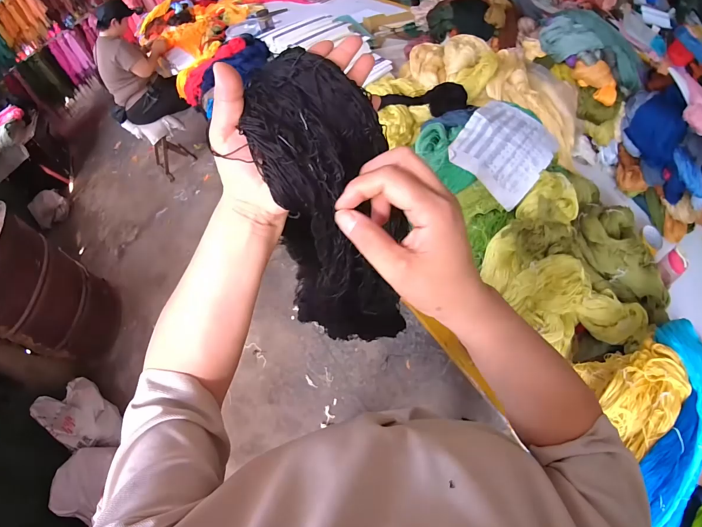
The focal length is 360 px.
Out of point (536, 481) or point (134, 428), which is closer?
point (536, 481)

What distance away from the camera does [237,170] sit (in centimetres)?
27.0

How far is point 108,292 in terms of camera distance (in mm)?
1724

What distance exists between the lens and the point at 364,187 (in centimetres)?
24.7

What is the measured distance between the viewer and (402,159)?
0.25 metres

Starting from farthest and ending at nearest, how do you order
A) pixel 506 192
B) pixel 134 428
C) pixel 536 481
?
1. pixel 506 192
2. pixel 134 428
3. pixel 536 481

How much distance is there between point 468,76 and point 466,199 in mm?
461

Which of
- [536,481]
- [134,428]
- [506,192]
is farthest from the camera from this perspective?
[506,192]

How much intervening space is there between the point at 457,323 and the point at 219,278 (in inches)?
7.73

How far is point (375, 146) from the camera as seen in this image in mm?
292

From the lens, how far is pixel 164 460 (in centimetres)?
21.5

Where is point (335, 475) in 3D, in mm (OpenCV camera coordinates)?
(-8, 151, 228)

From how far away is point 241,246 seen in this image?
29.3cm

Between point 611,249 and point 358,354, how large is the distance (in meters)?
1.07

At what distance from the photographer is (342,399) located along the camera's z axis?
55.12 inches

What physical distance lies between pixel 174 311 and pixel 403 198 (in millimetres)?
221

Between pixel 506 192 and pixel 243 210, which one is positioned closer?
pixel 243 210

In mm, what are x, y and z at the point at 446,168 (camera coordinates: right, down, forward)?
(211, -210, 762)

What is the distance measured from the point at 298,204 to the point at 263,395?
1339mm

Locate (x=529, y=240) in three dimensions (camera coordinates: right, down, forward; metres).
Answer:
(0.382, -0.055, 0.709)

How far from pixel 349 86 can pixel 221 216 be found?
0.497ft

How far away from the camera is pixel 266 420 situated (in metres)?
1.33
